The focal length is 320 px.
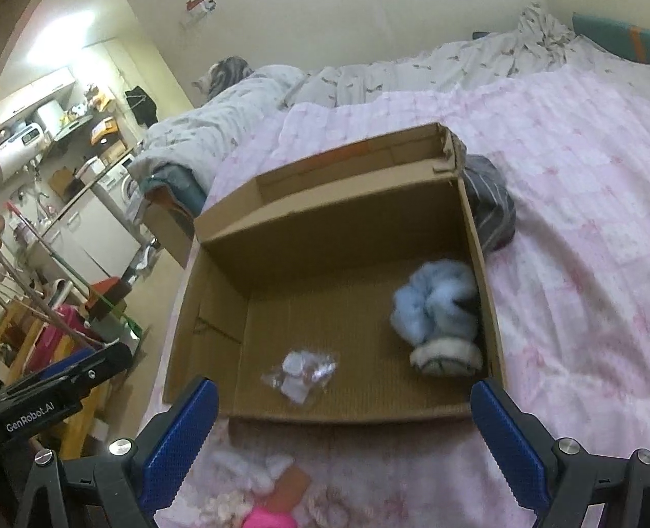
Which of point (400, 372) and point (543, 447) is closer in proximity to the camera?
point (543, 447)

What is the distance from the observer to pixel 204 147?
0.664 meters

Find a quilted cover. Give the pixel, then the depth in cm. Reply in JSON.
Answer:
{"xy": [605, 255], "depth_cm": 22.9}

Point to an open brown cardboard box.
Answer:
(349,412)

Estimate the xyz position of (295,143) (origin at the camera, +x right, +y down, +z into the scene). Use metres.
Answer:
(-0.076, -0.305, 0.756)

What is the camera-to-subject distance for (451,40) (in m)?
1.221

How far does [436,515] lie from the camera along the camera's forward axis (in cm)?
16.2

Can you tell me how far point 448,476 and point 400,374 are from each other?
4.23 inches

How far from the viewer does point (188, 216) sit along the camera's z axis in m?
0.632

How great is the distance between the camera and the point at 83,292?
194.7 centimetres

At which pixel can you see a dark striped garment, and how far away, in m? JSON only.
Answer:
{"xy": [489, 207], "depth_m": 0.295}

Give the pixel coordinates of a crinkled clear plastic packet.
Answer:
(300,376)

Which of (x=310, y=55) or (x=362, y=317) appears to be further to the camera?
(x=310, y=55)

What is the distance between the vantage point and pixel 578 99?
46.6 centimetres

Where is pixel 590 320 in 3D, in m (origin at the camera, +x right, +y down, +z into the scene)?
(0.244, 0.046, 0.211)

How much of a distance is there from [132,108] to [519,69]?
10.868 ft

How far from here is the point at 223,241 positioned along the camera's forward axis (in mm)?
336

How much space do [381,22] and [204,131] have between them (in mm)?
1178

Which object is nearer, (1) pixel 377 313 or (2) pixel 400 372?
(2) pixel 400 372

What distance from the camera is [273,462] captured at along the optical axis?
23.9cm

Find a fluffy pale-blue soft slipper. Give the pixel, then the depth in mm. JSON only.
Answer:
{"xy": [438, 319], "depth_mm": 236}

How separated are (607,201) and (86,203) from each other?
307.6 cm
